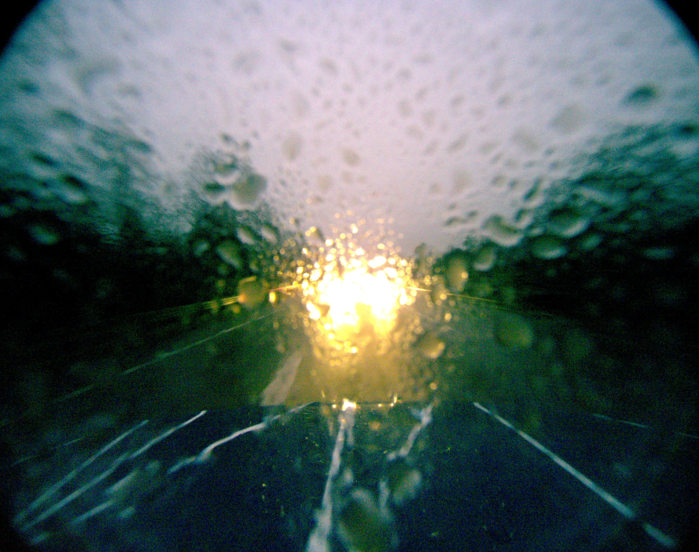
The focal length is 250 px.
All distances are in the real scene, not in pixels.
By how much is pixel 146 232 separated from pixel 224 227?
7.00 metres

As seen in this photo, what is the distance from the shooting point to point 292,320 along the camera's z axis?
9.64m

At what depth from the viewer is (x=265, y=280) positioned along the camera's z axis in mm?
36129

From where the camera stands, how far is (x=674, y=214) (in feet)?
79.1

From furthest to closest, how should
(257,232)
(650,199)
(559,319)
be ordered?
(257,232), (650,199), (559,319)

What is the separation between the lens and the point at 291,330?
7900mm

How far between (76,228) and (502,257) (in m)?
47.7

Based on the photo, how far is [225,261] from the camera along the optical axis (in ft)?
88.7

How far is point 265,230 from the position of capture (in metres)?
65.6

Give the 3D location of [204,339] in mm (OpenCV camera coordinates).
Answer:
(-4176, 1731, 7018)

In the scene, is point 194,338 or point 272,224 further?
point 272,224

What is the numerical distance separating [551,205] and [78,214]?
2622 inches

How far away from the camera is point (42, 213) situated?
28.2 metres

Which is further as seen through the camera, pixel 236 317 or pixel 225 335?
pixel 236 317

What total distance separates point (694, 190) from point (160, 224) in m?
86.0

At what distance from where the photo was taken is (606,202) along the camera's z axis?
28048mm

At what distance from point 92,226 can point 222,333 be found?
40.4m

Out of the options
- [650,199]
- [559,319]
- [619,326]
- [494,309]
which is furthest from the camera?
[650,199]

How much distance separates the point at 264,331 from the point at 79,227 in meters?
42.0

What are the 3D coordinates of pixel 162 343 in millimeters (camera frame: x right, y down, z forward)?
(-5101, 1748, 6642)

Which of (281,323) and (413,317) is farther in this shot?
(413,317)

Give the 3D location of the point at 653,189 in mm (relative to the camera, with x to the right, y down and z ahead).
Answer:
(28142, -8337, 22815)

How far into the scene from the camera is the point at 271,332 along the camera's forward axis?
754 cm
